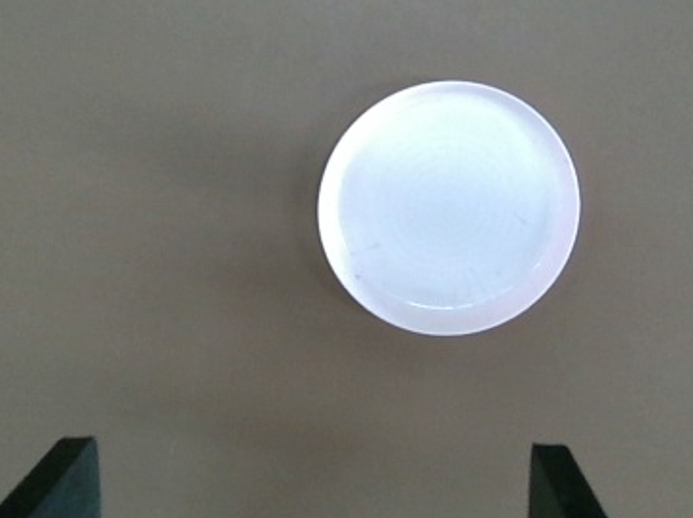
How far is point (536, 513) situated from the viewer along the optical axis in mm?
147

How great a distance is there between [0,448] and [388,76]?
0.408 meters

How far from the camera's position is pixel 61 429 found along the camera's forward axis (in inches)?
22.67

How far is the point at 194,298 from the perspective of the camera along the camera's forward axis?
0.549 metres

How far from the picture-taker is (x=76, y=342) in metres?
0.559

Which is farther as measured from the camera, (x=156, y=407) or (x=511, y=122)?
(x=156, y=407)

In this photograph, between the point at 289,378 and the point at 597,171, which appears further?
the point at 289,378

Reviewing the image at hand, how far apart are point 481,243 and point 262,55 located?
0.207 metres

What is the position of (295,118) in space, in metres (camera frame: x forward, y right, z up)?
(0.517, -0.036, 0.100)

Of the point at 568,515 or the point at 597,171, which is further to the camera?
the point at 597,171

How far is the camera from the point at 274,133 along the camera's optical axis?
520mm

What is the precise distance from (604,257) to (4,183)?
438 millimetres

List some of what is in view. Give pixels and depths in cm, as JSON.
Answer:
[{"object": "pink plate", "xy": [449, 209], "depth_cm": 53.1}]

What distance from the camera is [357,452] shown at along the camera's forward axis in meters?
0.581

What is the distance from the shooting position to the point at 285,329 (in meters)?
0.555

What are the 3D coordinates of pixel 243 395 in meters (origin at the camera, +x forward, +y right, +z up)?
(0.569, -0.077, -0.102)

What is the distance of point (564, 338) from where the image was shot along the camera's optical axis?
1.825 feet

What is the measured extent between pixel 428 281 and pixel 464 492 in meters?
0.174
